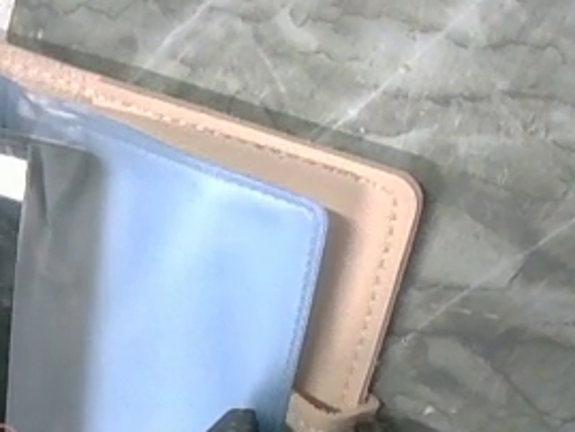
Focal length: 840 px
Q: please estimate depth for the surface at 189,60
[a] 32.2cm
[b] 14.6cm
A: [b]
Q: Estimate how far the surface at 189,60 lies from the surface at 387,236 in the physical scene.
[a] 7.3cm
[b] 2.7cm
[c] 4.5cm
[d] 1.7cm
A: [c]
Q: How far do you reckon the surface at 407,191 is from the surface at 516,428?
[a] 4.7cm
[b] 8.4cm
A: [a]
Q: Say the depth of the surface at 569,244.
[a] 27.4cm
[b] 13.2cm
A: [b]
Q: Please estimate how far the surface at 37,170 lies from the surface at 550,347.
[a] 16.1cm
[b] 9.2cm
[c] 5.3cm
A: [b]
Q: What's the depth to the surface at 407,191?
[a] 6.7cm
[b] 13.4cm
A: [b]
